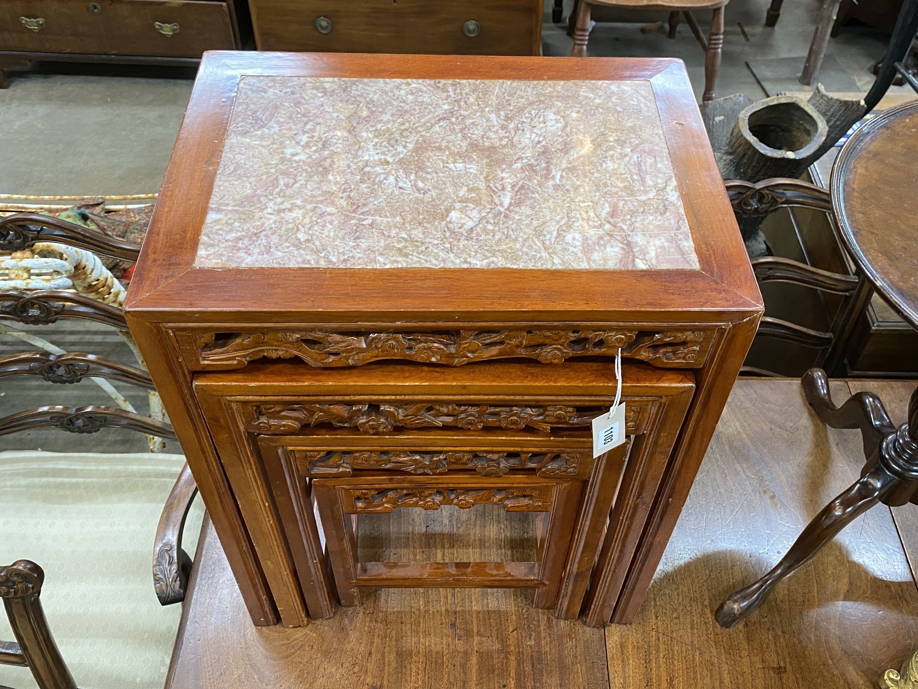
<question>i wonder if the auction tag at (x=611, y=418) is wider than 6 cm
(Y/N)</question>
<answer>N</answer>
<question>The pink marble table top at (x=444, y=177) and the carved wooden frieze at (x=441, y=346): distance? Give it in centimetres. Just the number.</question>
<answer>17.5</answer>
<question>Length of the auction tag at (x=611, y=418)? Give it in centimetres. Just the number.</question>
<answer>9.9</answer>
